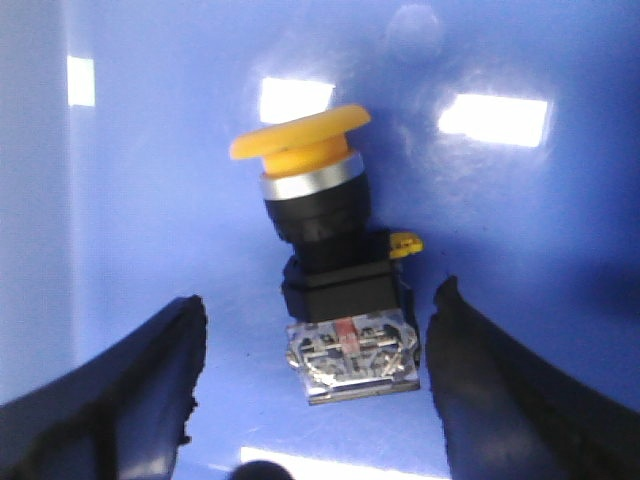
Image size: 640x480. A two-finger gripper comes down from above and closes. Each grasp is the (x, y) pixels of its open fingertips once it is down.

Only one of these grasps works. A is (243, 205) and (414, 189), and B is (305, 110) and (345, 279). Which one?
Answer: A

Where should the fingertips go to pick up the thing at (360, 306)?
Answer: [[258, 259], [458, 225]]

